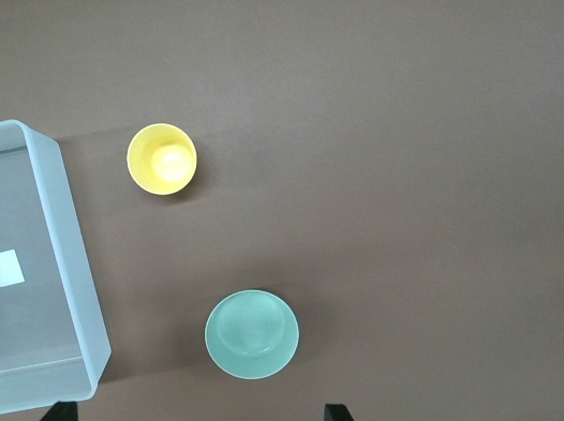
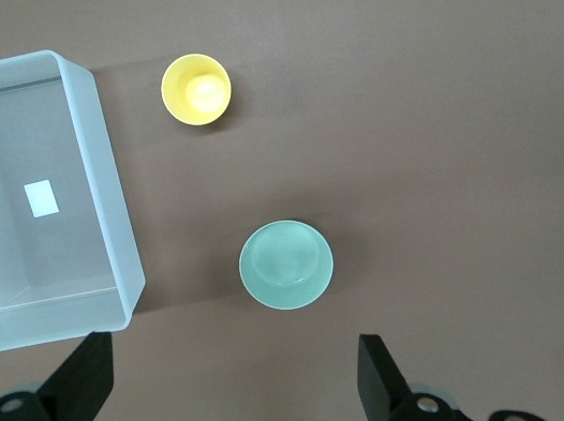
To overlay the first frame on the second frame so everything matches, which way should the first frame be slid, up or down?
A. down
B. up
B
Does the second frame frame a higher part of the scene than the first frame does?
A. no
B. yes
A
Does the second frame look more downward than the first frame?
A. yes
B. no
A
